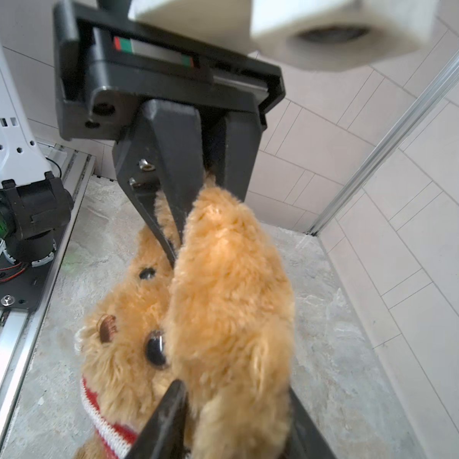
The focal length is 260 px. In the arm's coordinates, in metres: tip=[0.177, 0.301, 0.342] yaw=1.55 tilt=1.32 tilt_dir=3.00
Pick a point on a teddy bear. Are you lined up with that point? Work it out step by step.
Teddy bear: pixel (194, 322)
Where the gripper would land if lowered straight down: (220, 395)
Error right in the picture: about -0.019 m
Error up in the picture: about 0.010 m
Picture right, in the arm's axes = (cos(yaw), sin(yaw)) = (cos(1.55), sin(1.55)) = (0.021, 1.000)
Picture up, in the arm's axes = (-sin(yaw), cos(yaw)) = (-1.000, 0.021)
Move = error right * picture right + error up * picture up = -0.019 * (0.021, 1.000) + 0.010 * (-1.000, 0.021) = (-0.010, -0.019) m
Goal = tip + move = (0.177, 0.301) + (-0.010, -0.019) = (0.167, 0.282) m
Distance to move = sqrt((-0.010)^2 + (-0.019)^2) = 0.021 m
Lined up (within 0.02 m)? 0.021 >= 0.02, so no
